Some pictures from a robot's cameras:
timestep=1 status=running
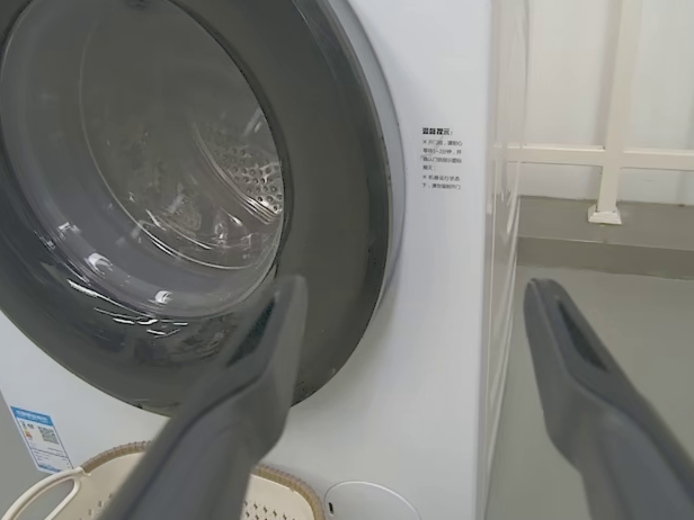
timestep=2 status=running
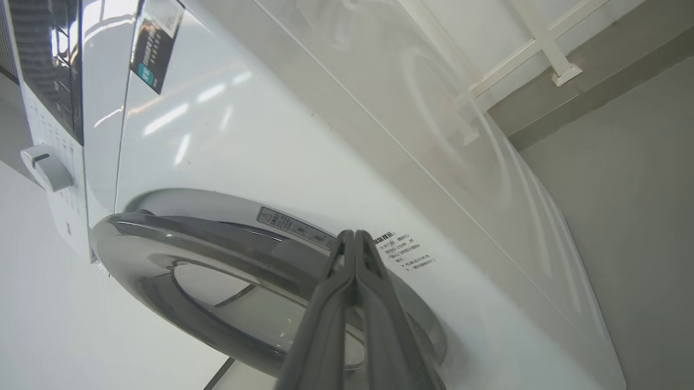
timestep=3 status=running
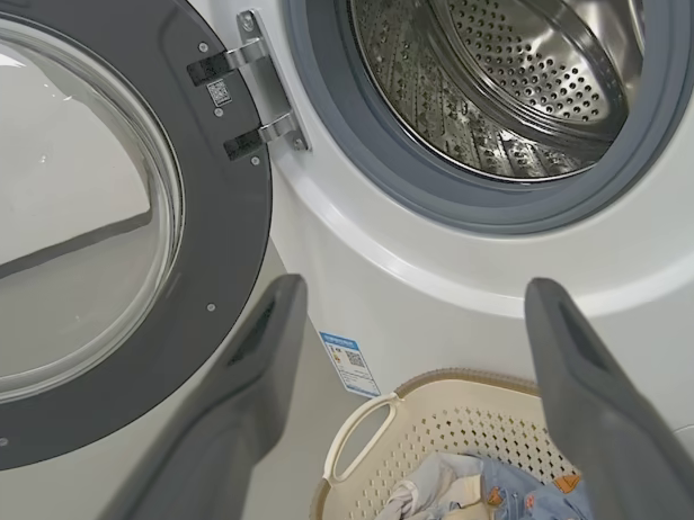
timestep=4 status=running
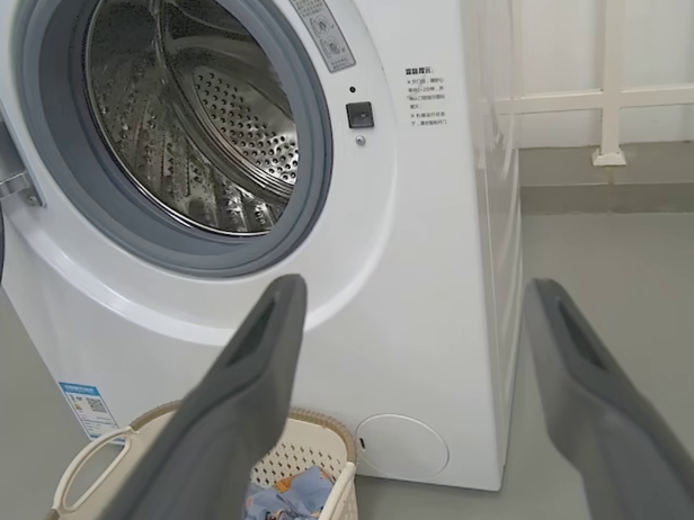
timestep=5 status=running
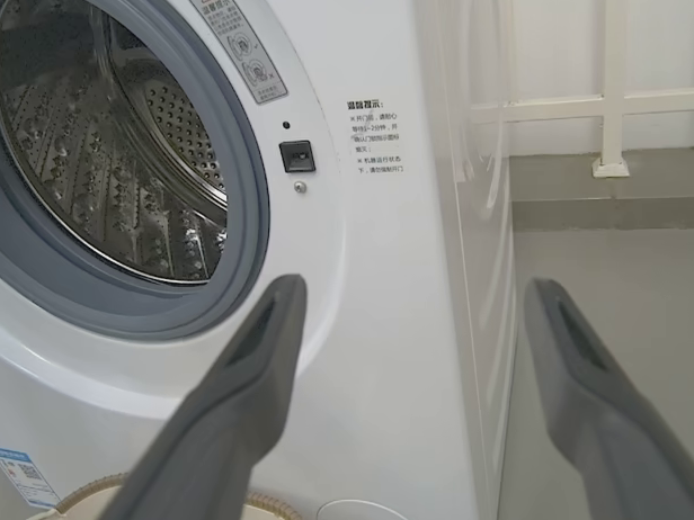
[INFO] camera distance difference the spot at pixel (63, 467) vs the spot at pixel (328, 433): 0.183 m.
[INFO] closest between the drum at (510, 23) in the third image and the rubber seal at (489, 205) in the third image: The rubber seal.
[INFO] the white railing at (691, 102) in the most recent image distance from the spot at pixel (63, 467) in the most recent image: 1.159 m.
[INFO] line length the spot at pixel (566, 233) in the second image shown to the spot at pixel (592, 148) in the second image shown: 0.275 m.
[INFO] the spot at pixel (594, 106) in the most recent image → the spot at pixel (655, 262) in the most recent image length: 0.323 m.
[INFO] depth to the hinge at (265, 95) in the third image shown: 0.505 m.
